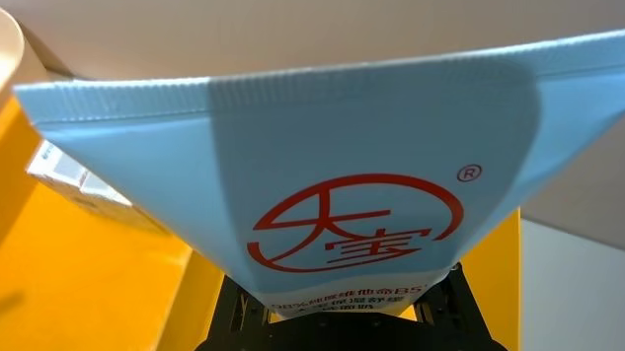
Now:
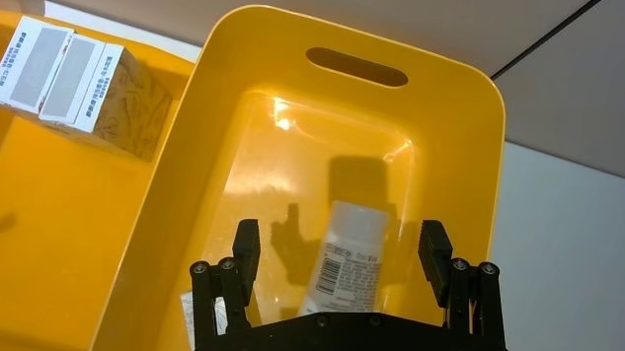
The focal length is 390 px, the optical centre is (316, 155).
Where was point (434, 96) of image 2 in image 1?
hidden
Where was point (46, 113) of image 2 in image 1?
[88, 186]
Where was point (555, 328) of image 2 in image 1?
out of view
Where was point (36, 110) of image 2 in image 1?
[77, 183]
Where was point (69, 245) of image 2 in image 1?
[78, 326]
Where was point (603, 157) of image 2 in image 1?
[605, 228]
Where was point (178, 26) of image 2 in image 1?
hidden
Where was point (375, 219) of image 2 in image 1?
hidden
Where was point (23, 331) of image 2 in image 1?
out of view
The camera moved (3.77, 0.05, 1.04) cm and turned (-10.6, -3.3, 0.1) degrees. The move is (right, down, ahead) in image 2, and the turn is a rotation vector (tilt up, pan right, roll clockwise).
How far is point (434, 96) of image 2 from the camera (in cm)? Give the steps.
Match in image 1: hidden, so can't triangulate
Depth by eye ≈ 30.4 cm
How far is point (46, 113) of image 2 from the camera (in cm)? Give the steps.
Match in image 1: (88, 186)
Lens distortion: small
Corrected for the turn = (88, 186) rotated by (10.6, 3.3, -0.1) degrees = (117, 114)
Disparity in x = 117 - 46 = 71 px
Pixels from centre = 117 - 316 = -199 px
Depth = (focal length × move right - pixels from centre × move ahead) / disparity = (390 × 3.77 - (-199) × 1.04) / 71 = (1470.3 - (-206.96)) / 71 = 1677.26 / 71 = 23.6 cm
